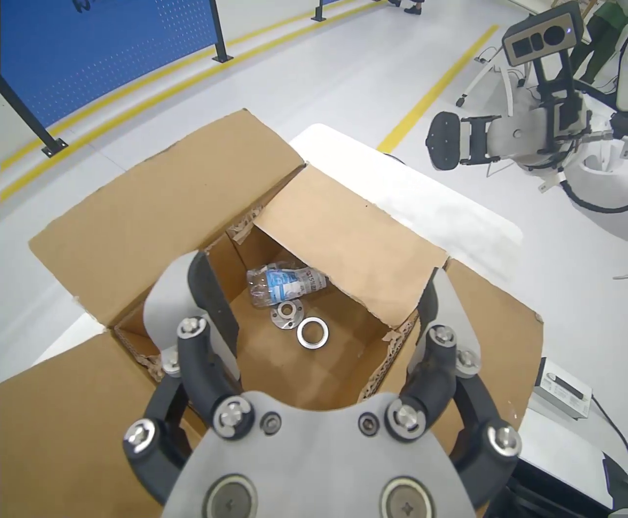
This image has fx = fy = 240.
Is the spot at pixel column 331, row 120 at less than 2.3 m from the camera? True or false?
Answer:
True.
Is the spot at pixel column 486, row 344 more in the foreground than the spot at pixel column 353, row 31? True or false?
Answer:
True.
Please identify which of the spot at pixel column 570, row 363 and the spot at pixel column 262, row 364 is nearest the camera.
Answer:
The spot at pixel column 262, row 364.
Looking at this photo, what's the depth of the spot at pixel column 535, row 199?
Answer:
1.49 m.
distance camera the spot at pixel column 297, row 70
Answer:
1.97 m.
